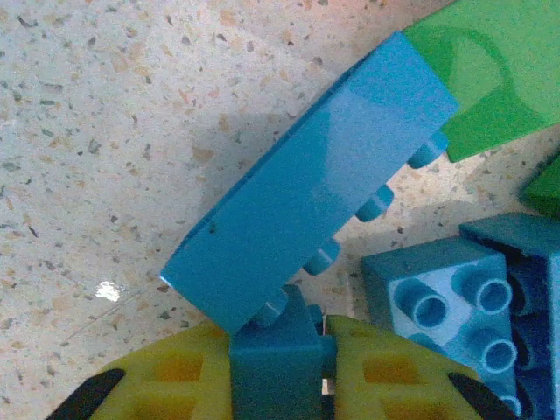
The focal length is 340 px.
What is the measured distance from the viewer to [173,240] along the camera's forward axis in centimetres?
9.4

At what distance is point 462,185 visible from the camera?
0.100 meters

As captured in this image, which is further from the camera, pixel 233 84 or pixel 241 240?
pixel 233 84

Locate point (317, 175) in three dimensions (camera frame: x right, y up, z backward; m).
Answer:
(0.007, 0.006, -0.064)

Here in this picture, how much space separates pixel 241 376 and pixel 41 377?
6.9cm

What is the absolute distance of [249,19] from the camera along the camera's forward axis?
8.7 centimetres

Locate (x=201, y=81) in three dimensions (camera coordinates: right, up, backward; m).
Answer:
(-0.020, 0.033, -0.088)

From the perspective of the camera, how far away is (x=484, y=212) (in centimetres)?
10.2

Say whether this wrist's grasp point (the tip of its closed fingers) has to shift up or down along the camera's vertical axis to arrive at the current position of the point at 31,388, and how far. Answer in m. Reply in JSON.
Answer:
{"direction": "down", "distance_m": 0.017}

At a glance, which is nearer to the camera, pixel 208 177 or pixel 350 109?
pixel 350 109

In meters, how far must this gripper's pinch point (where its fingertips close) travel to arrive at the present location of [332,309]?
0.018

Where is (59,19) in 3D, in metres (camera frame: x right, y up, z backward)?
(-0.054, 0.046, -0.082)

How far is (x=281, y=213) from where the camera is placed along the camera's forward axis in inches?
2.53

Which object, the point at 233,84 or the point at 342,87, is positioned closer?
the point at 342,87

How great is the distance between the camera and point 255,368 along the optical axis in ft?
0.222

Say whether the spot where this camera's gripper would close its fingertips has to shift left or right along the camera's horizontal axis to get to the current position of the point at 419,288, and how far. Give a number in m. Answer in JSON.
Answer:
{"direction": "right", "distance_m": 0.033}

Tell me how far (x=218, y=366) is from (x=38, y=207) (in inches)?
2.54

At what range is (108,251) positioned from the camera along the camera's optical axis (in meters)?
0.093

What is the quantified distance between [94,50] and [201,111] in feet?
0.098

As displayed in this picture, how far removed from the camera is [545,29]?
0.064 meters

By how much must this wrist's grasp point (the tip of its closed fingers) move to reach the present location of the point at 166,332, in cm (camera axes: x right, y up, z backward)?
(-3.4, -0.1, -0.5)

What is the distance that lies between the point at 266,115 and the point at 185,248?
45mm

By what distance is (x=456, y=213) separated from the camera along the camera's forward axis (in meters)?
0.101

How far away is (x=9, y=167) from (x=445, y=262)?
0.114 meters

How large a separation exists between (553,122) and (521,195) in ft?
0.128
